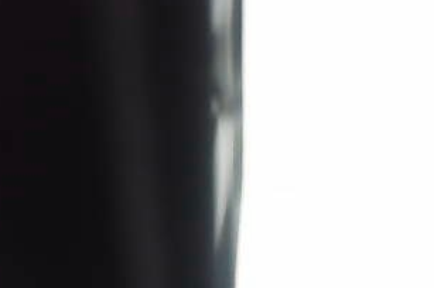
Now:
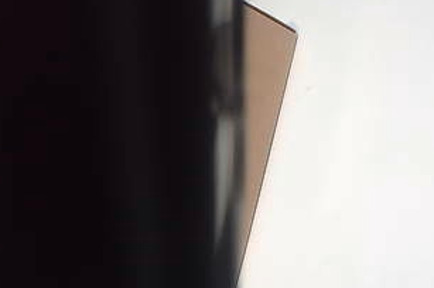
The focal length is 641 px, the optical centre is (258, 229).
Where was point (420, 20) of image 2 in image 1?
[345, 84]
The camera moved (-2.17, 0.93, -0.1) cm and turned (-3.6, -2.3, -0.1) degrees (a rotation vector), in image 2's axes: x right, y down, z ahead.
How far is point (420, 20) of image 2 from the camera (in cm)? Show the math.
In image 1: (345, 84)
Lens distortion: small
Without the rotation = (345, 84) rotated by (3.6, 2.3, 0.1) degrees = (373, 40)
Parallax in x = 373 - 420 = -47 px
Pixels from centre = 373 - 258 = 115 px
Depth = (focal length · move right - pixels from centre · move ahead) / parallax = (641 · (-2.17) - 115 · (-0.1)) / (-47) = (-1390.97 - (-11.5)) / (-47) = -1379.47 / (-47) = 29.4 cm
